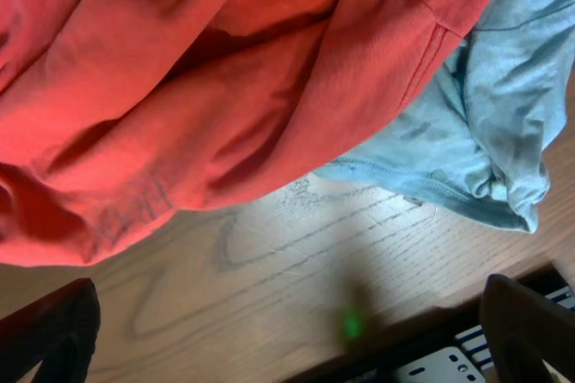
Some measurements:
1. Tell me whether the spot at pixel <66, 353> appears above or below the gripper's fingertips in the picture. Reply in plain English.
In the picture, the spot at pixel <66, 353> is below the gripper's fingertips.
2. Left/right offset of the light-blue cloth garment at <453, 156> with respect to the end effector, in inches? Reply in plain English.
Relative to the jaws, the side-to-side position of the light-blue cloth garment at <453, 156> is 4.4 inches right.
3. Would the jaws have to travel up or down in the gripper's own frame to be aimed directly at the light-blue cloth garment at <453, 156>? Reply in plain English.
For pointing at the light-blue cloth garment at <453, 156>, the required vertical shift in gripper coordinates is down.
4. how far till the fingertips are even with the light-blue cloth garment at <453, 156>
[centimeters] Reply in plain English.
Counting only the direction the gripper points, the light-blue cloth garment at <453, 156> is ahead of the jaw tips by 17.2 centimeters.
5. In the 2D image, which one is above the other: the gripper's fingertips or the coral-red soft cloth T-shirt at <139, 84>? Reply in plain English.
The coral-red soft cloth T-shirt at <139, 84> appears above the gripper's fingertips in the 2D image.
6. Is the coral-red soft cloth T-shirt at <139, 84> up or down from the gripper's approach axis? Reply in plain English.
In the tool frame, pointing straight at the coral-red soft cloth T-shirt at <139, 84> requires the gripper to move up.
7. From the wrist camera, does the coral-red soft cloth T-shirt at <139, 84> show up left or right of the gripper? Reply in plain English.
In the photo, the coral-red soft cloth T-shirt at <139, 84> is found to the left of the gripper.
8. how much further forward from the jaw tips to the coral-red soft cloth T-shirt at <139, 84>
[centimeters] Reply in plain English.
The forward distance from the fingertips along the gripper's axis to the coral-red soft cloth T-shirt at <139, 84> is 15.1 centimeters.
